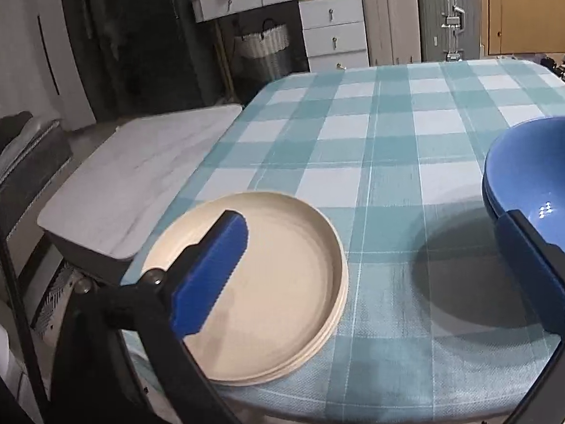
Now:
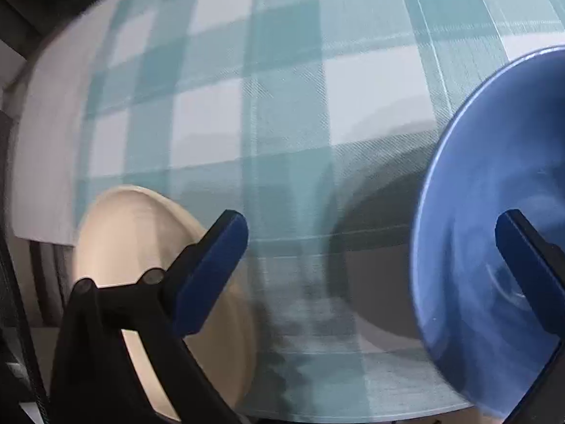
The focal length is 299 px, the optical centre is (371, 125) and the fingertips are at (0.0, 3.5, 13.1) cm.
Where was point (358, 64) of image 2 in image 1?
[440, 167]
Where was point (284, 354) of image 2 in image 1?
[363, 338]
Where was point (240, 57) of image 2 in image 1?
[359, 157]
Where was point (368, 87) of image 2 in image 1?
[447, 178]
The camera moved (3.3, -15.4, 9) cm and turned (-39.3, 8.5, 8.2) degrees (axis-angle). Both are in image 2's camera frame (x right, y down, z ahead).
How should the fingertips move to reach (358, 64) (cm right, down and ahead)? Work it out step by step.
Match in image 1: (440, 167)
Lens distortion: small
Corrected for the turn = (440, 167) rotated by (39.3, -8.5, -8.2) degrees = (390, -64)
Disparity in y = -64 − 64 = -128 px
Pixels from centre = -64 − 125 = -189 px
Depth = (focal length × move down − pixels from centre × move ahead) / disparity = (299 × (-15.4) − (-189) × 9) / (-128) = (-4604.6 − (-1701)) / (-128) = -2903.6 / (-128) = 22.7 cm
Right of the camera = (x − centre x) × depth / focal length = (358 − 371) × 22.7 / 299 = -1.0 cm
Down from the camera = (y − centre y) × depth / focal length = (64 − 125) × 22.7 / 299 = -4.6 cm
Offset = (right, down, depth) − fingertips = (-1.0, -4.6, 22.7) − (0.0, 3.5, 13.1) = (-1.0, -8.1, 9.6) cm
Would closing now pinch that exact spot? no
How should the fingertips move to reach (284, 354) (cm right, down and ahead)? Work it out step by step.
Match in image 1: (363, 338)
Lens distortion: too large to triangulate
Estimated depth ≈ 16.2 cm
Right of the camera ≈ -6.3 cm
Down from the camera ≈ 16.7 cm
Offset = (right, down, depth) − fingertips = (-6.3, 16.7, 16.2) − (0.0, 3.5, 13.1) = (-6.3, 13.2, 3.1) cm
Would closing now pinch that exact spot? no
